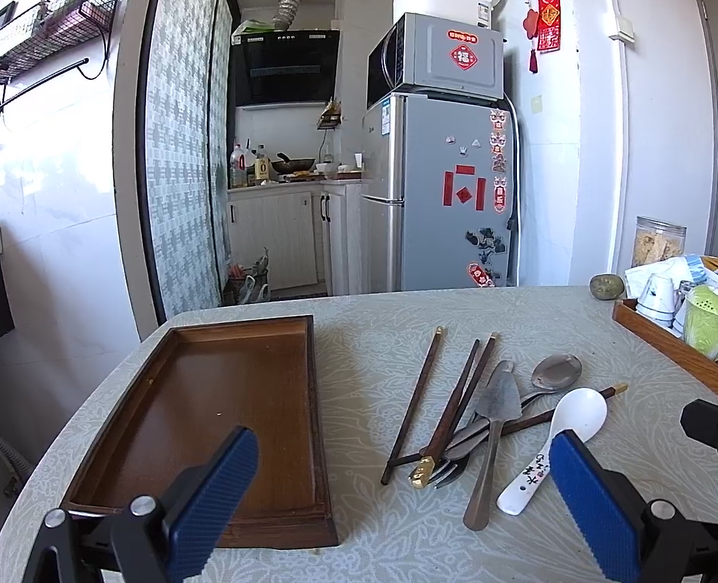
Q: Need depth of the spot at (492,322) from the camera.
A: 17.5 in
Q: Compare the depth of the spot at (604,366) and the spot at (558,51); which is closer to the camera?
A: the spot at (604,366)
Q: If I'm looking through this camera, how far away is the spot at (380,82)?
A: 40.1 in
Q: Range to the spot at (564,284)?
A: 35.6 in
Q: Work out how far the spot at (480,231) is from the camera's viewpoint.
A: 40.9 in
